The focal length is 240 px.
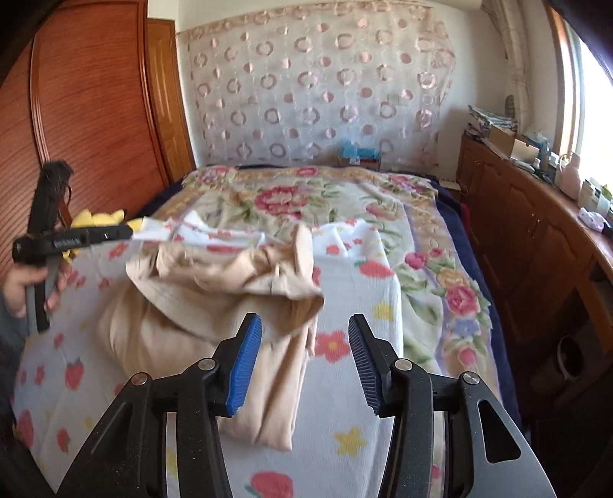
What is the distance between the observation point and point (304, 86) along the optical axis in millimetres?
1438

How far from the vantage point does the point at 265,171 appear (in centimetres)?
126.7

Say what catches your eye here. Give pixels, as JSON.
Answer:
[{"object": "beige garment", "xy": [215, 303]}, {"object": "yellow plush toy", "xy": [98, 220]}]

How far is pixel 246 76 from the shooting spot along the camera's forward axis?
1420 mm

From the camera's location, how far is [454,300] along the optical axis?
0.552 metres

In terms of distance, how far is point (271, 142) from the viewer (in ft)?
5.853

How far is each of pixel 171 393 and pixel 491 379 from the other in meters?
0.582

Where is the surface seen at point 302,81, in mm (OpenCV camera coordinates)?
(-14, -1338, 1413)

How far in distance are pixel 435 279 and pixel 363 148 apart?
1393 millimetres

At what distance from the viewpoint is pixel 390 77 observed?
1.242 m

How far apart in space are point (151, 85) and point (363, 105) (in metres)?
1.425

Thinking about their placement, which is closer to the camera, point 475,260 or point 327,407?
point 327,407

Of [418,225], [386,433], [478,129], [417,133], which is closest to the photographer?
[386,433]

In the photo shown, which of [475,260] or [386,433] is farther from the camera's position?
[475,260]

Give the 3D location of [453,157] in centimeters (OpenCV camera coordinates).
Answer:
(118.6, -82.8, 149.7)

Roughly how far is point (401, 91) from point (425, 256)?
138.0 centimetres

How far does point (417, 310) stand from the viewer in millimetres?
543

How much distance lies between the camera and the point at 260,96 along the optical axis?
5.025ft
